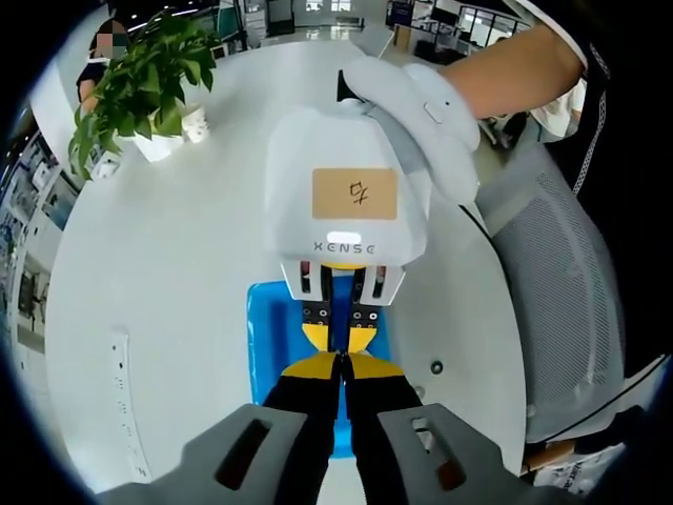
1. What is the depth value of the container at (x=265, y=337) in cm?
roughly 20.4 centimeters
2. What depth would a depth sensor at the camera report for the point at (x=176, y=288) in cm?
roughly 23.7 centimeters
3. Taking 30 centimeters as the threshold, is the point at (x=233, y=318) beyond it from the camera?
no
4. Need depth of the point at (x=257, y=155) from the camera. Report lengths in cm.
roughly 34.9 centimeters
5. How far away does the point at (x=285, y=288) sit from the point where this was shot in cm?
roughly 20.1 centimeters
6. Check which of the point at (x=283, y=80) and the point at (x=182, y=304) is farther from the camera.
the point at (x=283, y=80)
